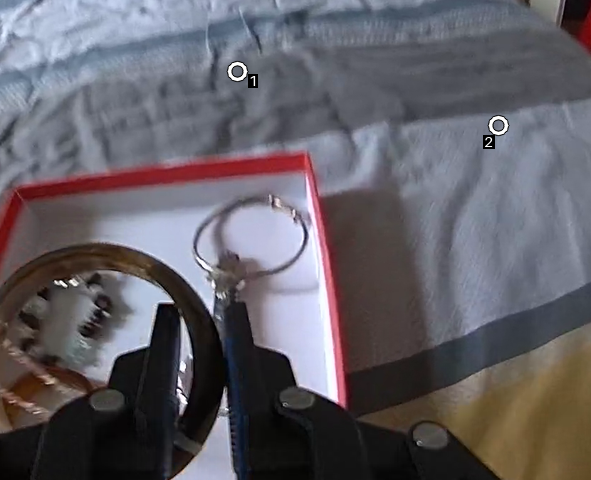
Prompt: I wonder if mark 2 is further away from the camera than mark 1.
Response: No.

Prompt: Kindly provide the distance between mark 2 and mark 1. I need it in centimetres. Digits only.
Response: 25.5

